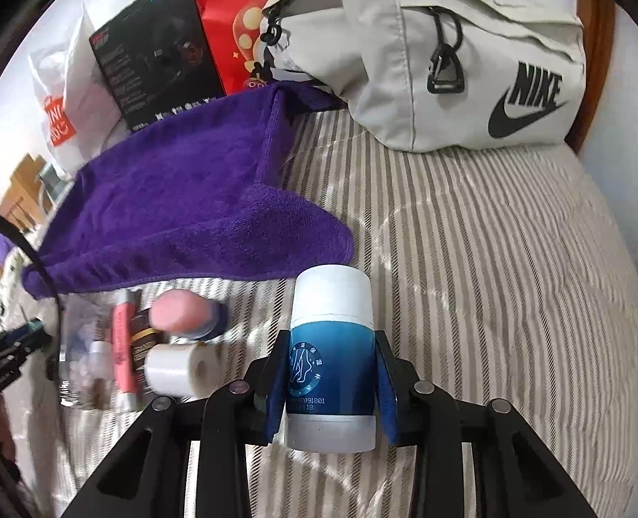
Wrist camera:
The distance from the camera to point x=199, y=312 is 11.6 cm.
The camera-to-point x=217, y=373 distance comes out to 12.4 cm.
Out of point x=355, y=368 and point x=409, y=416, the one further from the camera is point x=355, y=368.
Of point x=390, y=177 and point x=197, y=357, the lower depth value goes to point x=197, y=357.
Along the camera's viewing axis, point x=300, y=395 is 8.7 cm out.
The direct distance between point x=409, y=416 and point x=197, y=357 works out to 9.5 cm.
